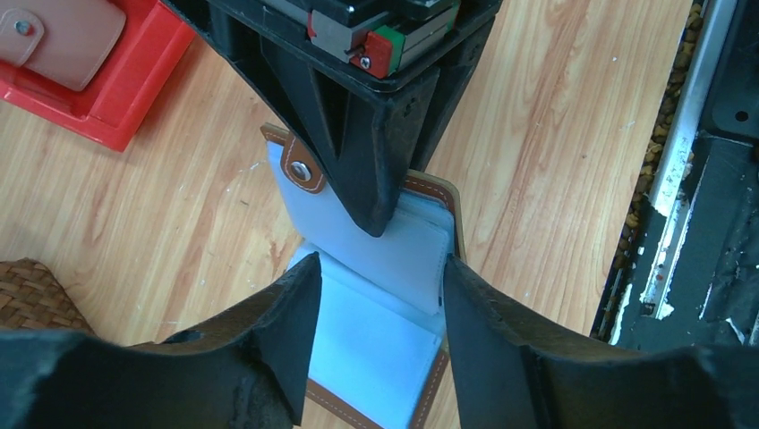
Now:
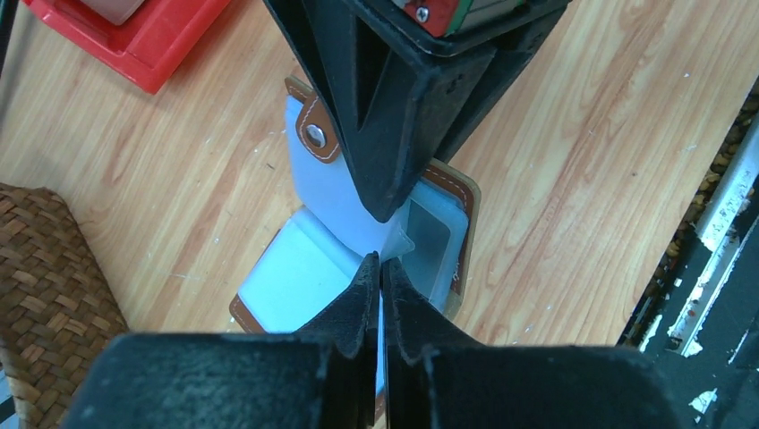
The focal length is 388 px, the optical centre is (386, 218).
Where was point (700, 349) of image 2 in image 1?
[671, 309]
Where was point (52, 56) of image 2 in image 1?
[18, 131]
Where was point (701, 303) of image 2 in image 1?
[666, 266]
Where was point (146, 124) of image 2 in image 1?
[119, 181]
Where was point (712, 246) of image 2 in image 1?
[665, 211]
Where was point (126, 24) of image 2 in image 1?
[87, 89]
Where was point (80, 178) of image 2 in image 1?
[60, 243]
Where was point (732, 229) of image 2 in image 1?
[681, 193]
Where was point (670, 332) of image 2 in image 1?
[642, 299]
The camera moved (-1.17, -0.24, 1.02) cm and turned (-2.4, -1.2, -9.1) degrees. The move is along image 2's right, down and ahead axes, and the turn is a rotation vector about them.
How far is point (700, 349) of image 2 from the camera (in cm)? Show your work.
Same point in image 1: (671, 309)
Lens distortion: small
Without the rotation = (671, 309) rotated by (2.4, 1.2, 9.1) degrees = (663, 338)
Shift in x = 663 - 700 = -37 px
Pixels from centre = 663 - 386 = 277 px
Depth = (focal length * move right - pixels from centre * move ahead) / shift = (388 * (-1.17) - 277 * 1.02) / (-37) = (-453.96 - 282.54) / (-37) = -736.5 / (-37) = 19.9 cm
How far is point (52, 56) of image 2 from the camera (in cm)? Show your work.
Same point in image 1: (18, 131)
Lens distortion: small
Without the rotation = (18, 131) rotated by (2.4, 1.2, 9.1) degrees = (48, 59)
Shift in x = 48 - 52 = -4 px, too small to triangulate
Depth by eye: about 32.7 cm
